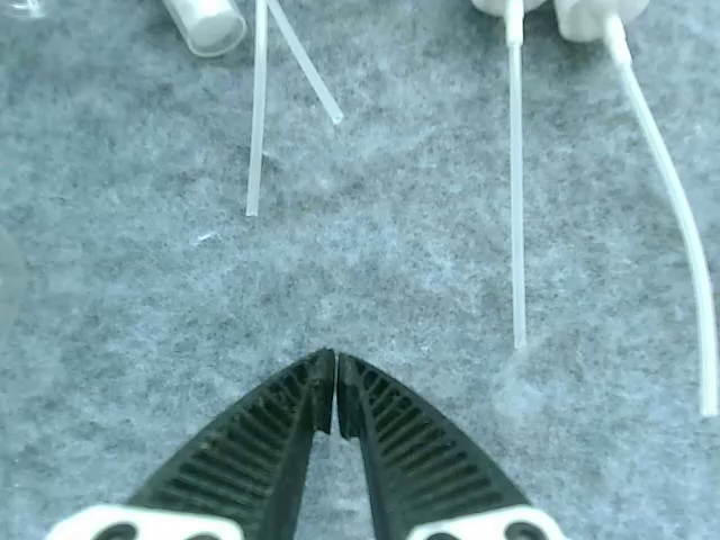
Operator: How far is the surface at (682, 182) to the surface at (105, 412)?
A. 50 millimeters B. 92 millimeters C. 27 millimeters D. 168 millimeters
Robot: D
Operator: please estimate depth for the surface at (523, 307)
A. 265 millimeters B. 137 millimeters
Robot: B
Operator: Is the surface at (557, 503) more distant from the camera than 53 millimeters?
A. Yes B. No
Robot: A
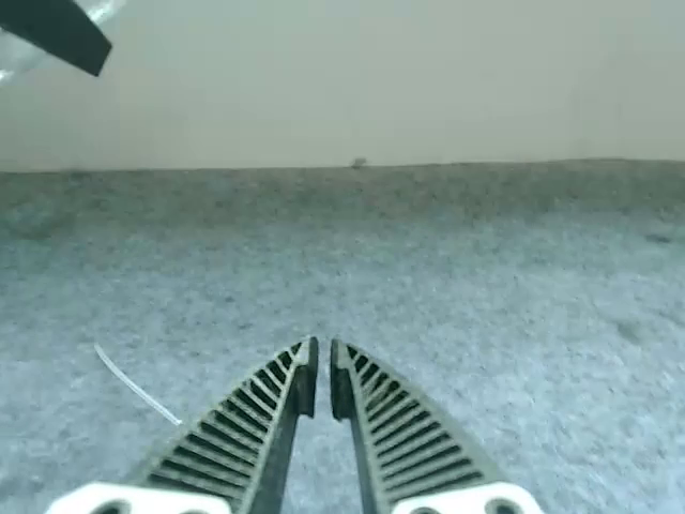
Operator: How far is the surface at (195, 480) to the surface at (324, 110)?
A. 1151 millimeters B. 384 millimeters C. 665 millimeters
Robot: B
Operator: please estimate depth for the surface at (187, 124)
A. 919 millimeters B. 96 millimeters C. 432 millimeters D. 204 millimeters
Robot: C
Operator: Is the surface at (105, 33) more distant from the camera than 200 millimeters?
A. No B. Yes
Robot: B
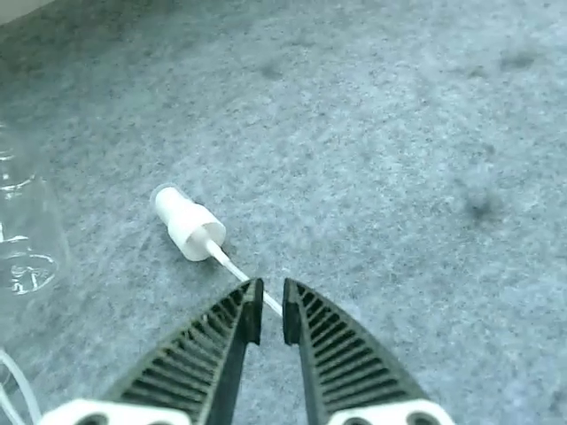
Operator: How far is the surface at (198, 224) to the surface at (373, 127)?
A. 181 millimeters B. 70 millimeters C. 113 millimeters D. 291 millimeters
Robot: C
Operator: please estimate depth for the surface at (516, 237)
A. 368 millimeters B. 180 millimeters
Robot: B
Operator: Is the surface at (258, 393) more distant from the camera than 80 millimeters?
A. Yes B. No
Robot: A
